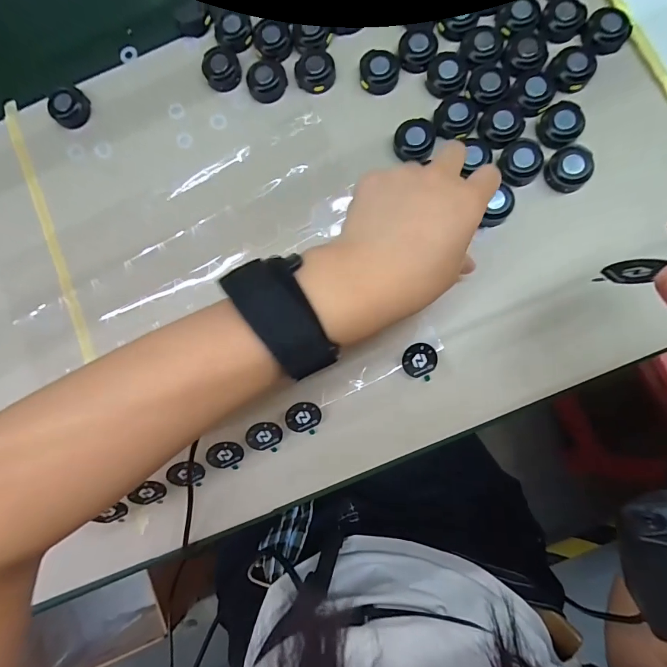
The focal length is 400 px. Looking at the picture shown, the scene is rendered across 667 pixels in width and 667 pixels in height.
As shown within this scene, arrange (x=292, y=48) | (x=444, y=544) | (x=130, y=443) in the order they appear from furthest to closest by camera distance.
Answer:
1. (x=444, y=544)
2. (x=292, y=48)
3. (x=130, y=443)

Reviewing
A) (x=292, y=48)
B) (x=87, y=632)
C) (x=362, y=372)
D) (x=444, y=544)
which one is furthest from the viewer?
(x=87, y=632)

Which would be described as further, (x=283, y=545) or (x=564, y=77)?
(x=283, y=545)

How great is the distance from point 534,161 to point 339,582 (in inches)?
13.44

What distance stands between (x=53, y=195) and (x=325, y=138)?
0.222 meters

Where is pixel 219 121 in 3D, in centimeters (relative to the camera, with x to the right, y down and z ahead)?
(-9.1, -16.9, 31.5)

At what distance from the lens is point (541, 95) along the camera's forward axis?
28.2 cm

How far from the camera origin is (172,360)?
0.523 feet

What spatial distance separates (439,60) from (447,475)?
355 mm

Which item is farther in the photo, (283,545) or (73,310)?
(283,545)

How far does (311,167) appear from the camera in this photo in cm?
28.8

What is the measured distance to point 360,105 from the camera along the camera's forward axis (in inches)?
11.81

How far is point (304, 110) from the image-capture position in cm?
30.5

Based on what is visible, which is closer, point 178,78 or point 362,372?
point 362,372

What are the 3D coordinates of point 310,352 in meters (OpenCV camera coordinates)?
(-0.010, 0.009, 0.175)

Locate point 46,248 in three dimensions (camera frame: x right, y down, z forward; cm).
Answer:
(-23.0, -6.8, 31.7)

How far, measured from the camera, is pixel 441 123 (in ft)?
0.950

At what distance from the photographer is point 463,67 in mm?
293

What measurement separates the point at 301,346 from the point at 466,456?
0.956 feet

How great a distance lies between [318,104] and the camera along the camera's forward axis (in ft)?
0.997

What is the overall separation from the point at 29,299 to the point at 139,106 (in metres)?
0.176

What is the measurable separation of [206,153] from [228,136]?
2.2 centimetres

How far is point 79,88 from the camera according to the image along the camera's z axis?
0.318 metres
